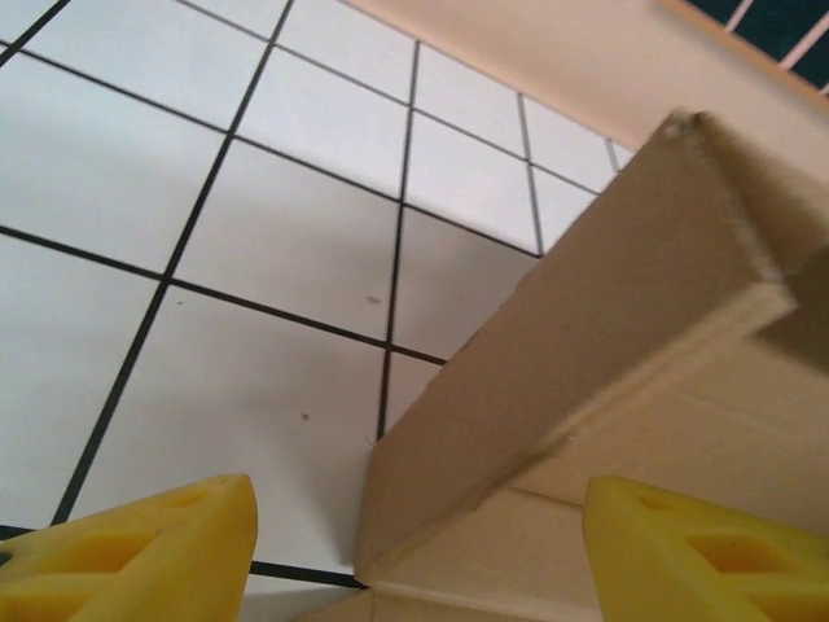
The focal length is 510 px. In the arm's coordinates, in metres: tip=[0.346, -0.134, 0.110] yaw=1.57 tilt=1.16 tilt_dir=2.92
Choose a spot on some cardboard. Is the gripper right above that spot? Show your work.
Cardboard: at (657, 355)
Spot straight below the gripper: (276, 587)
Error right in the image ≈ 0.029 m
Error up in the image ≈ 0.020 m
Image right, in the arm's axes = (cos(yaw), sin(yaw)) = (cos(1.57), sin(1.57)) = (0.001, 1.000)
Image up, in the arm's axes = (-sin(yaw), cos(yaw)) = (-1.000, 0.001)
Move = error right * image right + error up * image up = 0.029 * (0.001, 1.000) + 0.020 * (-1.000, 0.001) = (-0.020, 0.029) m
Target = tip + move = (0.346, -0.134) + (-0.020, 0.029) = (0.326, -0.105) m
Length of the move = sqrt((-0.020)^2 + 0.029^2) = 0.035 m
Lined up (within 0.02 m)? 0.035 >= 0.02, so no
